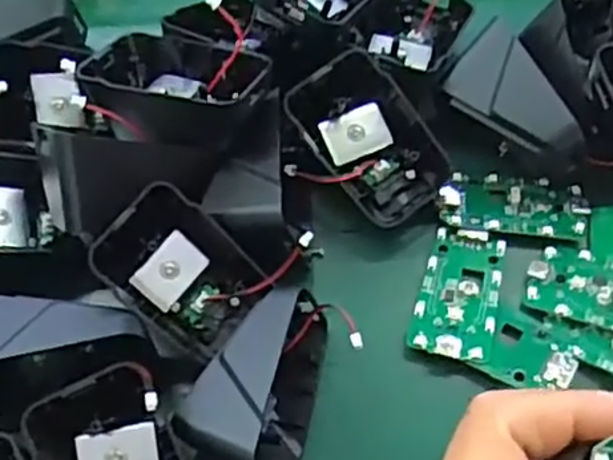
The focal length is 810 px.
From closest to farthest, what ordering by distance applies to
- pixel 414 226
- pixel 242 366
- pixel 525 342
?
1. pixel 242 366
2. pixel 525 342
3. pixel 414 226

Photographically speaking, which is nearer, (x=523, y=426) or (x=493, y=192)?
(x=523, y=426)

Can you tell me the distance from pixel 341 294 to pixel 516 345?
0.251ft

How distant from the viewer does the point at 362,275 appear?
0.346m

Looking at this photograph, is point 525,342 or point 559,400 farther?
point 525,342

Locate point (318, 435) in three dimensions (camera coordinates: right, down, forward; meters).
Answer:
(0.005, 0.082, 0.322)

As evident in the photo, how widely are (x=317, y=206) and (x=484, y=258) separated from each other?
75mm

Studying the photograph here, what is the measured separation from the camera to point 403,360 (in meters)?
0.332

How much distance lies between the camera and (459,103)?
1.118 feet

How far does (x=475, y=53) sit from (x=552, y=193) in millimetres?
68

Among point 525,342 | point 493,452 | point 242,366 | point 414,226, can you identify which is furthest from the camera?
point 414,226

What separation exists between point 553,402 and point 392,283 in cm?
16.2

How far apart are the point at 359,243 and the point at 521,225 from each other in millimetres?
69

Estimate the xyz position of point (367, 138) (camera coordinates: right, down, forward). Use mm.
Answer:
(26, -39, 344)

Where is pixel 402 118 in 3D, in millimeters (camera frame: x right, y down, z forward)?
(41, -47, 345)

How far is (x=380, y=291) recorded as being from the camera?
1.126ft

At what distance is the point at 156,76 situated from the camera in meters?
0.340

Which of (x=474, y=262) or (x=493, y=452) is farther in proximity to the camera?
(x=474, y=262)

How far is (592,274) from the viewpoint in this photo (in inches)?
12.66

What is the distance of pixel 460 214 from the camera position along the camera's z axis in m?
0.337

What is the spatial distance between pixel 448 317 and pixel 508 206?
5.8cm

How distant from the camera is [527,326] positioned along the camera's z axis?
0.316m

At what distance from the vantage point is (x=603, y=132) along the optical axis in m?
0.354
